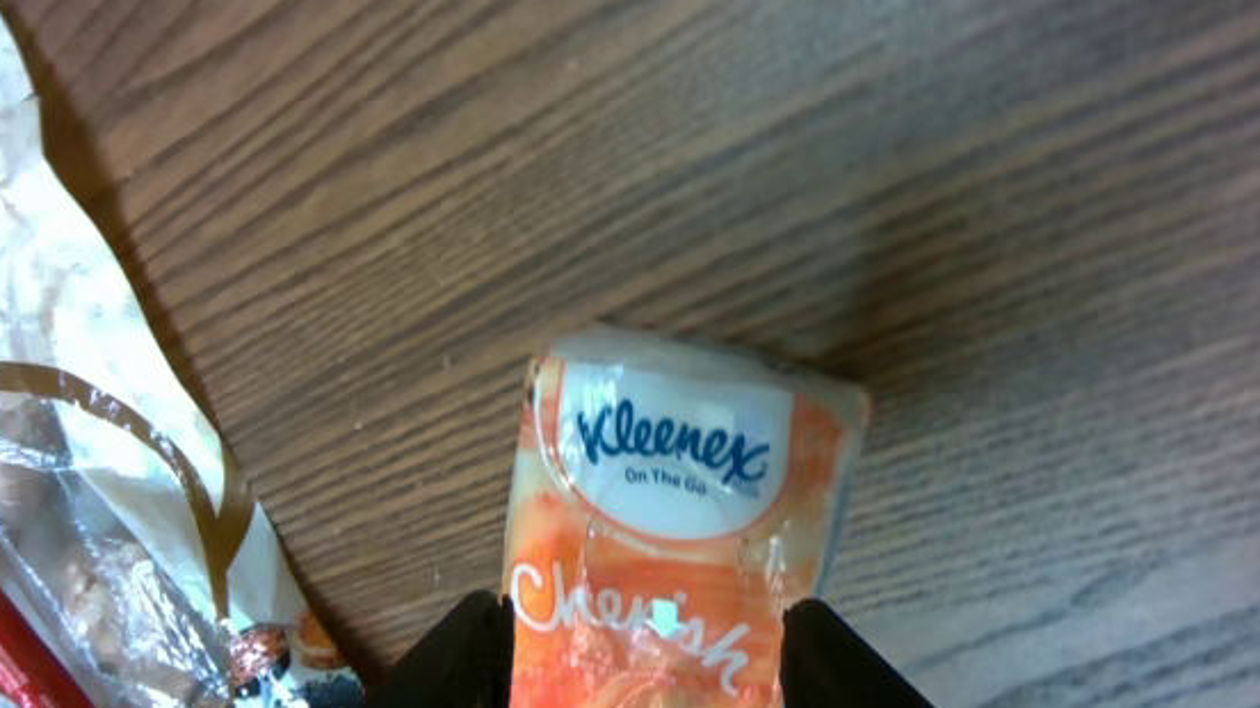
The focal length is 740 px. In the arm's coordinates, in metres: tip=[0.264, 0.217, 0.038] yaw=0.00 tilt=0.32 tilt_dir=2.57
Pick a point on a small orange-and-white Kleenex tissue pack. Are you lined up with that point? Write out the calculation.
Small orange-and-white Kleenex tissue pack: pixel (688, 444)
Where the gripper would land: (685, 563)
Offset right in the picture ~ 0.000 m
Offset up in the picture ~ 0.018 m
Picture right, in the arm's axes = (cos(yaw), sin(yaw)) = (cos(0.00), sin(0.00)) = (1.000, 0.000)
Picture up, in the arm's axes = (-sin(yaw), cos(yaw)) = (0.000, 1.000)
Move = offset right * picture right + offset up * picture up = 0.000 * (1.000, 0.000) + 0.018 * (0.000, 1.000) = (0.000, 0.018) m
New position = tip + move = (0.264, 0.217) + (0.000, 0.018) = (0.264, 0.235) m
Distance to move = sqrt(0.000**2 + 0.018**2) = 0.018 m
Lined up (within 0.02 m)? 0.018 < 0.02, so yes
